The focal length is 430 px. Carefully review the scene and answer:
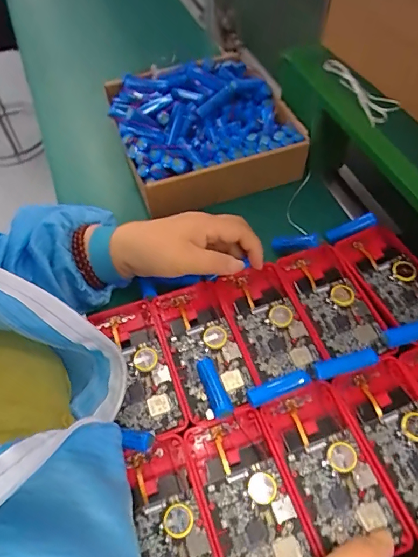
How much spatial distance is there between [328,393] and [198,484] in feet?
0.397

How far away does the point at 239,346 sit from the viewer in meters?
0.369

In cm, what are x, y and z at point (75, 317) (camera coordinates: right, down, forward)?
(-8.7, 2.5, 28.0)

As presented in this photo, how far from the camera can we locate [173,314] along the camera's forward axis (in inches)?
15.48

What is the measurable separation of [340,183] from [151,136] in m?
0.223

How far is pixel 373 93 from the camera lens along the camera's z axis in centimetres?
40.4

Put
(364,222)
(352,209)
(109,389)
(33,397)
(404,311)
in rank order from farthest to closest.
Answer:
(352,209) → (364,222) → (404,311) → (109,389) → (33,397)

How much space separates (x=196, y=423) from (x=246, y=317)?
0.102 m

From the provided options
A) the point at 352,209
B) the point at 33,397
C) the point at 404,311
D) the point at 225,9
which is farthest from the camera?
the point at 225,9

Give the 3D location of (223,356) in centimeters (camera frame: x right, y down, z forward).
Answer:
(1.3, 6.6, 36.4)

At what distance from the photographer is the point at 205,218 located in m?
0.388

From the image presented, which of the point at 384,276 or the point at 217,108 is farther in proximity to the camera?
the point at 217,108

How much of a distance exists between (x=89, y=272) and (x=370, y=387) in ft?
0.854

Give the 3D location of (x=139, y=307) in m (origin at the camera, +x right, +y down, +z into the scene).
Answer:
(-0.063, 0.027, 0.394)

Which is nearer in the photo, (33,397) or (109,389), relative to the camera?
(33,397)

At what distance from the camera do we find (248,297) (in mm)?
395

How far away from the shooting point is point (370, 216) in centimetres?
42.6

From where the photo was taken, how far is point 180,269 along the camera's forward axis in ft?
1.233

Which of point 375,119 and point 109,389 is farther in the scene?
point 375,119

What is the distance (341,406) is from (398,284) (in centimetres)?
13.3

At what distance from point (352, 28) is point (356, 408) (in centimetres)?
35.9

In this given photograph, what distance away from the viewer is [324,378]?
0.341m

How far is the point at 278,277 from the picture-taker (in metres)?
0.407
